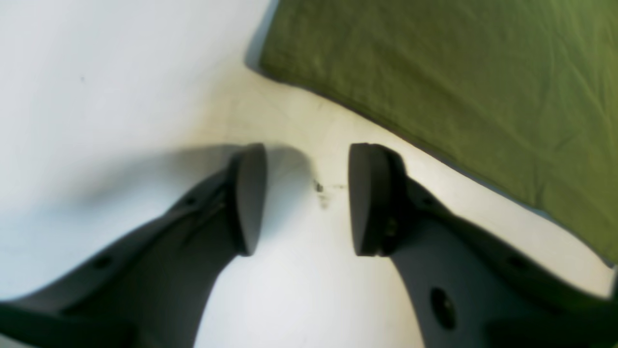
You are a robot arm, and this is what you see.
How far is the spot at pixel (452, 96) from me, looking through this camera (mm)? around 162 millimeters
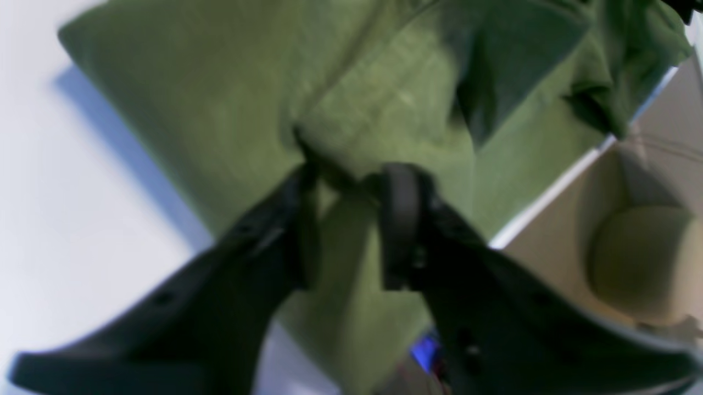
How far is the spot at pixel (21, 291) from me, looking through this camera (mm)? around 114 millimeters
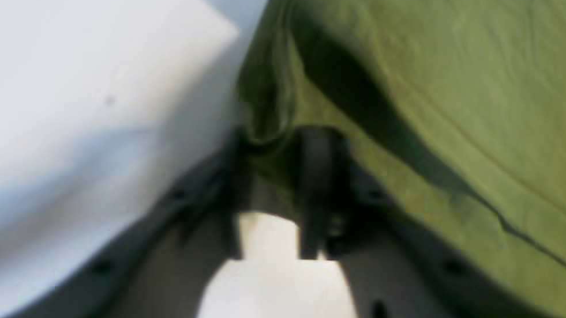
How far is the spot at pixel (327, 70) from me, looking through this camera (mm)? around 145 millimeters
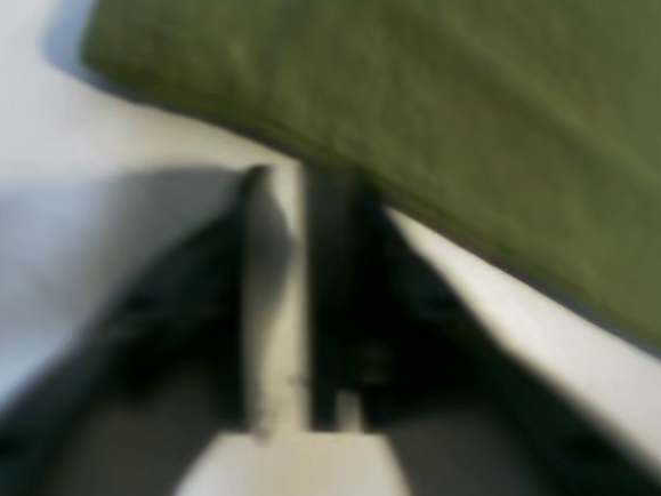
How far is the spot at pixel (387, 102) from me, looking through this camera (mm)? around 133 millimeters
